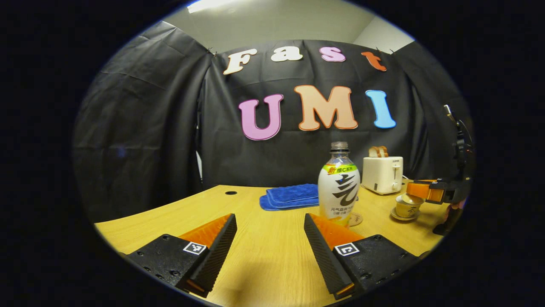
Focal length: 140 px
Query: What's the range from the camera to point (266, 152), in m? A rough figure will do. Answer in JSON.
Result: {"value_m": 0.82}
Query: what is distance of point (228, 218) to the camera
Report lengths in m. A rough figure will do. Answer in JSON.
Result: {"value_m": 0.13}
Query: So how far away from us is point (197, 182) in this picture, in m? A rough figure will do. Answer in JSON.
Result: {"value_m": 0.81}
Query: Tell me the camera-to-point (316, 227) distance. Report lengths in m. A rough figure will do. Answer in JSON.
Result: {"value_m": 0.11}
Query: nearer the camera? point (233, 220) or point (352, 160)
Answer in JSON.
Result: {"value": "point (233, 220)"}
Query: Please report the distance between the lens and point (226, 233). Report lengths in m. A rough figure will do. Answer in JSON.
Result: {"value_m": 0.10}
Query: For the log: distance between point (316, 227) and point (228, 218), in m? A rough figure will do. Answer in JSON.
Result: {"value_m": 0.09}
